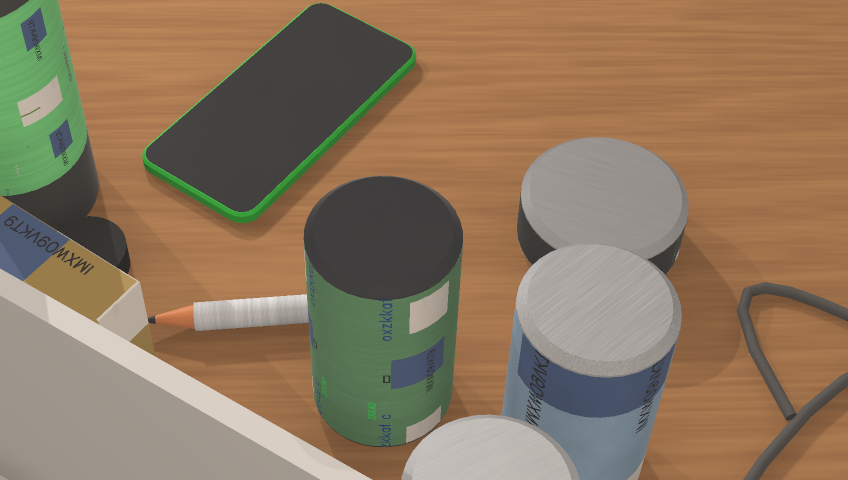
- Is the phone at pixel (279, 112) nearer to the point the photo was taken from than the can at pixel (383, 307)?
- no
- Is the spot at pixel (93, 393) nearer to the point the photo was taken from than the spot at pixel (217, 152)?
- yes
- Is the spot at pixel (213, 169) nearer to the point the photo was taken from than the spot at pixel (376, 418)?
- no
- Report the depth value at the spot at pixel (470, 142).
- roughly 30.9 inches
